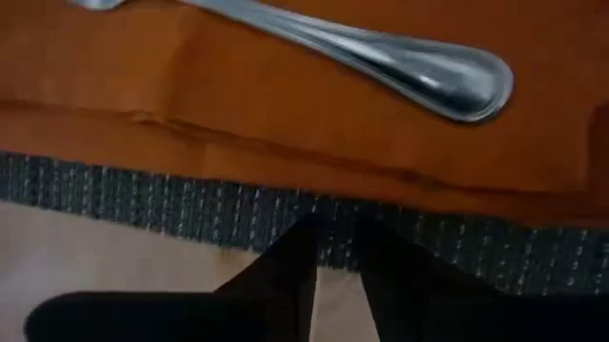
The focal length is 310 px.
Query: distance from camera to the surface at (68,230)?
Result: 125 mm
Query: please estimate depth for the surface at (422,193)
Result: 93 mm
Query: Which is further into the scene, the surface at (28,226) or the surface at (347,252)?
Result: the surface at (28,226)
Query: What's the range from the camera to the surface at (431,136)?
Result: 91 mm
